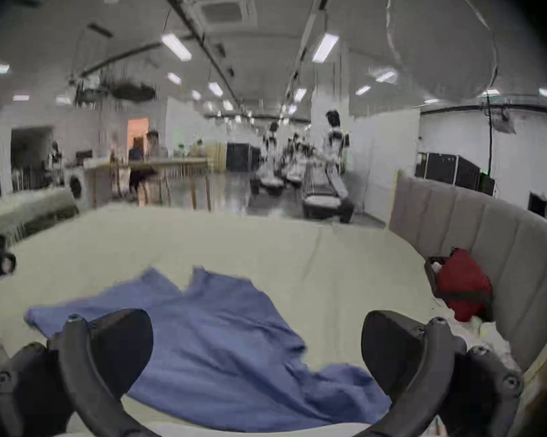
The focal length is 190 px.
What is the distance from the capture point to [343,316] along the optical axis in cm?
39.9

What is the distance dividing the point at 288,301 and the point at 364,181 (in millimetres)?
3217

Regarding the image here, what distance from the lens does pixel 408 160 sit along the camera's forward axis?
2091 millimetres

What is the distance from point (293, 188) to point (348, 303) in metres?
4.560

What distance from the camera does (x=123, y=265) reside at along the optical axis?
0.465 m

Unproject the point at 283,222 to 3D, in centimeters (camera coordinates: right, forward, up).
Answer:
(5.7, 103.3, -2.2)

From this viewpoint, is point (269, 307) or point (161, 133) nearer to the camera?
point (269, 307)

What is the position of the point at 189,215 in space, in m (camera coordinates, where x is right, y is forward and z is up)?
(-0.477, 1.011, 0.021)

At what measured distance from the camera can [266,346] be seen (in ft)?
0.980

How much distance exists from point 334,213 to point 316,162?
1.711 m

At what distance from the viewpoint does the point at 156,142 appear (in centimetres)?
272.4

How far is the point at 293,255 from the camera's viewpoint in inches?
26.64

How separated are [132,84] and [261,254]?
7.157 m

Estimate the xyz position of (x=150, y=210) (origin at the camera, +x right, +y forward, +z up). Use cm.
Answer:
(-77.7, 102.8, 5.5)

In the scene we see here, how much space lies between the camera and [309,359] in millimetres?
286

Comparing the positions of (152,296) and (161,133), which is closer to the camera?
(152,296)

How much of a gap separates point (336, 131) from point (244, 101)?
6737 millimetres

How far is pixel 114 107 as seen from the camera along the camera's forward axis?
15.758 feet

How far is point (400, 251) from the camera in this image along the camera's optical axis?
740mm

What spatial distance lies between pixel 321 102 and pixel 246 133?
3.601m

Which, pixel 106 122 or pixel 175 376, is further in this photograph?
pixel 106 122

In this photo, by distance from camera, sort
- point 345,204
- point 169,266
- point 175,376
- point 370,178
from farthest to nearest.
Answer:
point 370,178 > point 345,204 > point 169,266 > point 175,376

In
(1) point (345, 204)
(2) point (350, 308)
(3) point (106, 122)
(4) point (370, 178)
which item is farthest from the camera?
(3) point (106, 122)
